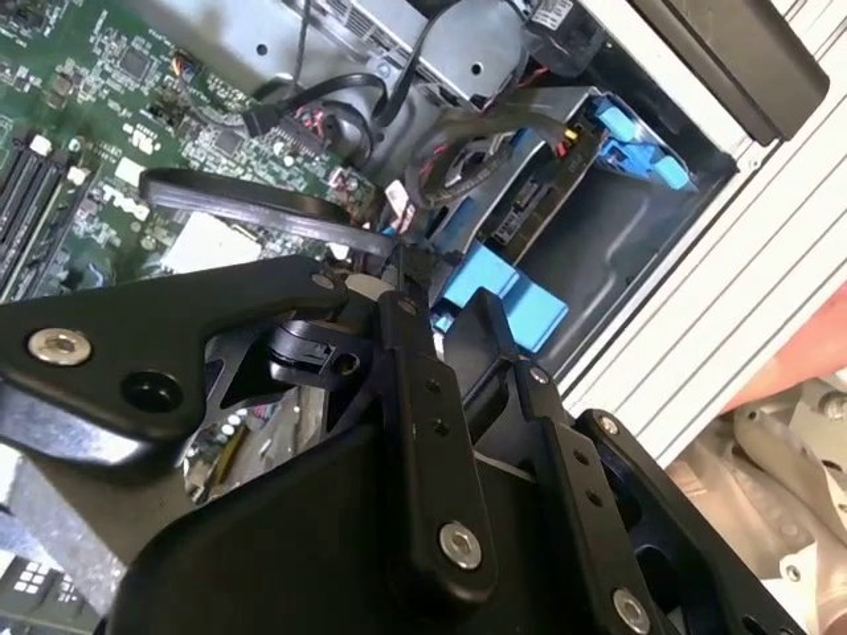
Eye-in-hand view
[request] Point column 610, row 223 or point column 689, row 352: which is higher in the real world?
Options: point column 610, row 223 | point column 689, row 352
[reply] point column 610, row 223
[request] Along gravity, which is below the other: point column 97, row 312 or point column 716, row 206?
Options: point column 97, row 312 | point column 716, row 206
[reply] point column 716, row 206
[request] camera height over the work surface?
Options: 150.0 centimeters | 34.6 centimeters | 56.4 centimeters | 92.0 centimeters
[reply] 34.6 centimeters
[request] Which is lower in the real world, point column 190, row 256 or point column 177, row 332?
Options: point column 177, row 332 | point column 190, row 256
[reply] point column 190, row 256
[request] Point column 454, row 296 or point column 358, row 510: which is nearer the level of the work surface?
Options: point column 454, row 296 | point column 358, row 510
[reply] point column 454, row 296
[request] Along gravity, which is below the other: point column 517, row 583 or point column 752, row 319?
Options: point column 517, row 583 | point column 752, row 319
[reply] point column 752, row 319
